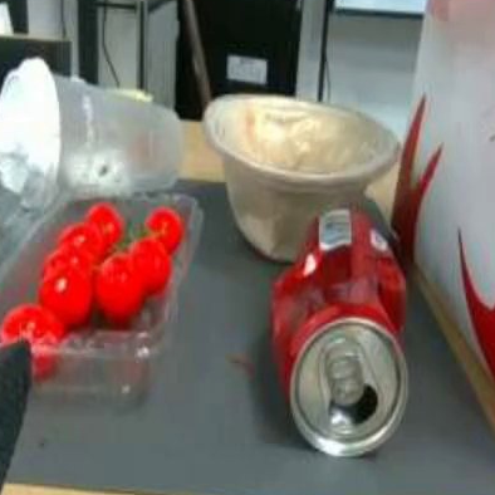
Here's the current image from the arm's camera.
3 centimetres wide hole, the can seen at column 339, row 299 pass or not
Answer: no
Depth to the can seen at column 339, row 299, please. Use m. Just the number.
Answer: 0.275
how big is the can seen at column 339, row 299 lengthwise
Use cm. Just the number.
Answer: 13.2
